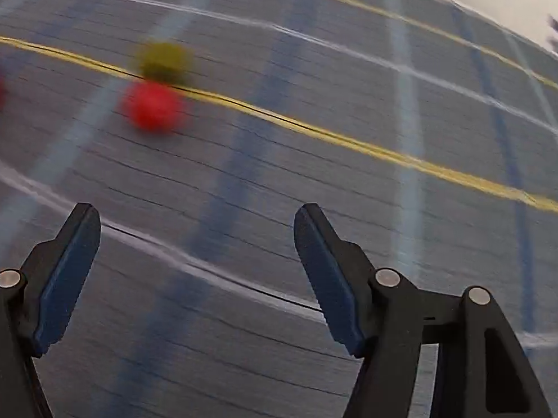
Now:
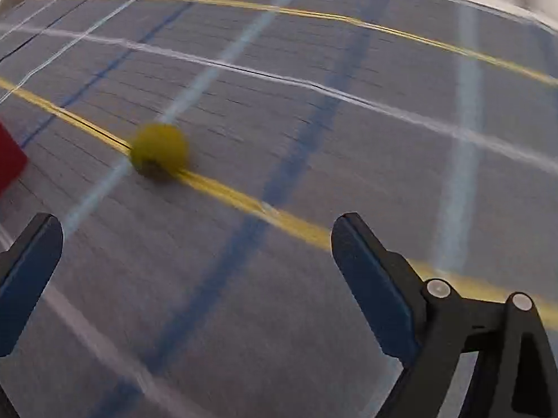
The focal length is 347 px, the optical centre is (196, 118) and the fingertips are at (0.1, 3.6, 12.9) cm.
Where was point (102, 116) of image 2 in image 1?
[81, 48]
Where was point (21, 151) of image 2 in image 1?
out of view
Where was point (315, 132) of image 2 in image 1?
[288, 59]
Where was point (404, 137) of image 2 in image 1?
[359, 67]
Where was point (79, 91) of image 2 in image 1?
[49, 30]
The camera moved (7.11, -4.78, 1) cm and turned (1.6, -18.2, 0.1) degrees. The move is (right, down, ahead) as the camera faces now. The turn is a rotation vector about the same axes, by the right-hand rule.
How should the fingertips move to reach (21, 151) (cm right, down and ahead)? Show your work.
Same point in image 1: out of view, so can't triangulate
Depth by eye ~ 25.4 cm
Right of the camera ~ -14.1 cm
Down from the camera ~ 2.7 cm
From the fingertips = (right, down, depth) - fingertips = (-14.1, 2.7, 25.4) - (0.1, 3.6, 12.9) = (-14.2, -0.9, 12.5) cm
Between the fingers? no
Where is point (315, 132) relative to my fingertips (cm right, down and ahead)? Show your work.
Same point in image 1: (288, 59)
Lens distortion: small
With the camera's turn undone = (288, 59) rotated by (-1.6, 18.2, -0.1) degrees = (421, 61)
Parallax in x = 421 - 315 = 106 px
Pixels from centre = 421 - 196 = 225 px
Depth = (focal length * move right - pixels from centre * move ahead) / parallax = (347 * 7.11 - 225 * 1) / 106 = (2467.17 - 225) / 106 = 2242.17 / 106 = 21.2 cm
Right of the camera ~ 7.6 cm
Down from the camera ~ 0.9 cm
From the fingertips = (right, down, depth) - fingertips = (7.6, 0.9, 21.2) - (0.1, 3.6, 12.9) = (7.5, -2.7, 8.3) cm
Between the fingers? no
